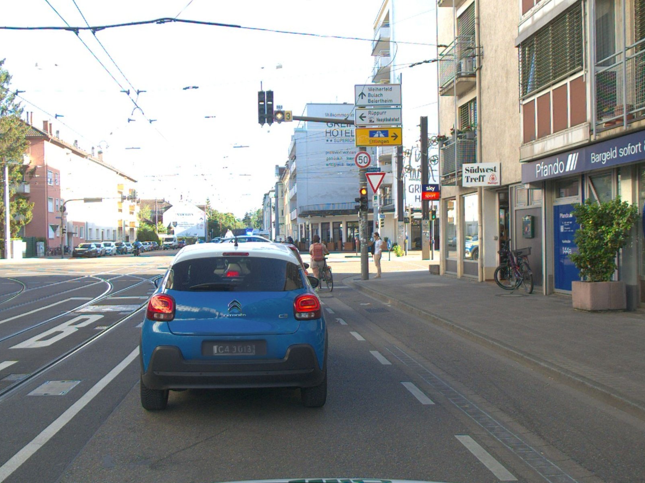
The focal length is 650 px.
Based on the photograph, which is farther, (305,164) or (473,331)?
(305,164)

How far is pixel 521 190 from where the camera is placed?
1679 centimetres

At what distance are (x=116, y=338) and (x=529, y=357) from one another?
609 cm

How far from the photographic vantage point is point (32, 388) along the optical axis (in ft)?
22.1

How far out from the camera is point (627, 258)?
11.9 meters

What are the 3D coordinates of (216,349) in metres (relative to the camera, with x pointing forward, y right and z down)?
(5.45, -0.89, 0.87)

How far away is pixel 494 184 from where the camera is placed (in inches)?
701

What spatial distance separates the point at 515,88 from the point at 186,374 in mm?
13749

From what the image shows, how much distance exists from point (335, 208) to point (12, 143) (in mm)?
35221

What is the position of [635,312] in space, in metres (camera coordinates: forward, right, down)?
(11.27, 5.35, 1.15)

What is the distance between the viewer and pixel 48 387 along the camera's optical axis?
6796 millimetres

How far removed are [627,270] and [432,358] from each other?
17.4 ft

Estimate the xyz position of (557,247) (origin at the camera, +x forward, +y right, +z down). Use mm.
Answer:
(14804, 5295, 130)

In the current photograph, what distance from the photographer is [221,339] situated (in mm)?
5508

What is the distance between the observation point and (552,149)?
13429 millimetres

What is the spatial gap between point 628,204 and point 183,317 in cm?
903

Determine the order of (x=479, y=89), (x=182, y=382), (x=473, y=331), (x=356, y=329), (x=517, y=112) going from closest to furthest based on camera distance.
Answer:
1. (x=182, y=382)
2. (x=473, y=331)
3. (x=356, y=329)
4. (x=517, y=112)
5. (x=479, y=89)

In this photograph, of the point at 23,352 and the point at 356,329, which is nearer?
the point at 23,352

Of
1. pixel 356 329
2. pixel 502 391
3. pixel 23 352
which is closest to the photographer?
pixel 502 391

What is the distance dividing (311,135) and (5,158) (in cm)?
3201

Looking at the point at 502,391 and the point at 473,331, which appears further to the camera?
the point at 473,331

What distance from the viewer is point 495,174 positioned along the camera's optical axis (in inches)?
698

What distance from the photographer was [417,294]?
1629cm
